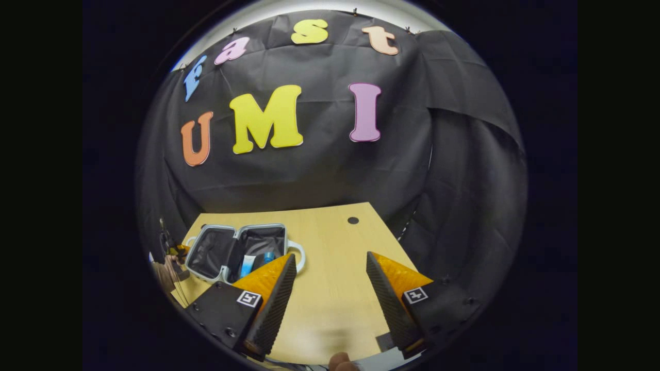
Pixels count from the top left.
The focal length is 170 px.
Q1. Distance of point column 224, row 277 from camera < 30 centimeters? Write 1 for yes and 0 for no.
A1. 0

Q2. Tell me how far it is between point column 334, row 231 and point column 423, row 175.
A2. 71.0 centimeters.

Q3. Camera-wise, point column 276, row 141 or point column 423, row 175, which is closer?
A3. Point column 276, row 141.

